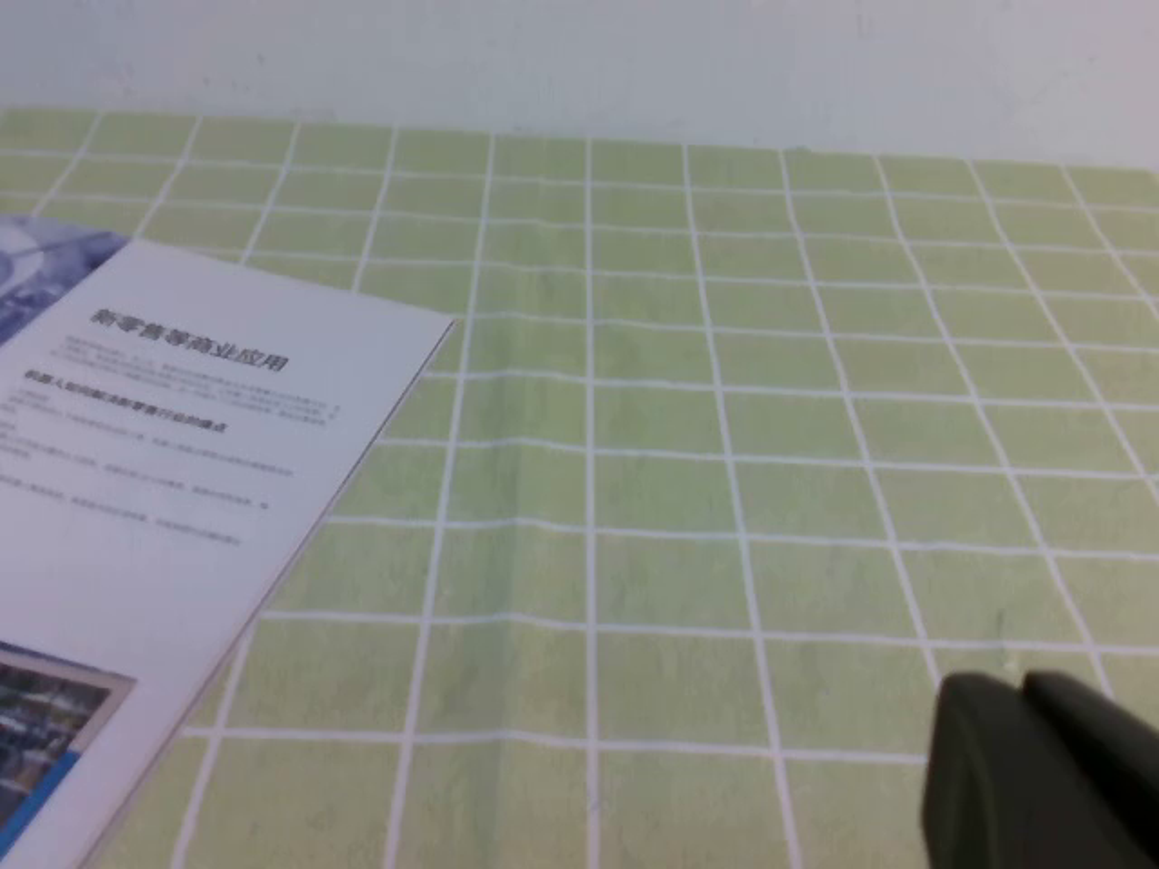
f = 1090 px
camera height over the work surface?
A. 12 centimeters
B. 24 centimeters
B
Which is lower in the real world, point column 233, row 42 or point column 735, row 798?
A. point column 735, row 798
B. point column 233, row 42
A
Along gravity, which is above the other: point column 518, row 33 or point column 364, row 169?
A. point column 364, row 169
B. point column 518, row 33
B
